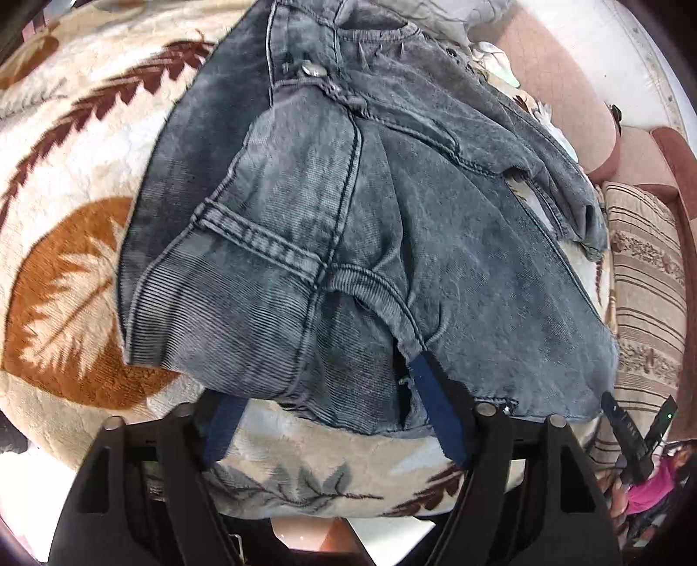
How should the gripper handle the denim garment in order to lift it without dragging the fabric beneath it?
Pinch only the denim, then lift gently.
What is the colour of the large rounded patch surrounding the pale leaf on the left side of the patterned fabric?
Orange-brown.
Please tell me the depth of the point at pixel (349, 227) as seen from the camera. Reply in plain English.
The depth is 13 cm.
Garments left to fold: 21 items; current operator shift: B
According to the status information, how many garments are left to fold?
There are 21 items left to fold.
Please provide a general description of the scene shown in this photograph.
A denim garment lies spread over a fabric with a leaf pattern. Black gripper jaws extend in from the bottom edge of the view. A striped cushion is visible at the right, and part of another gripper can be seen near the lower right corner.
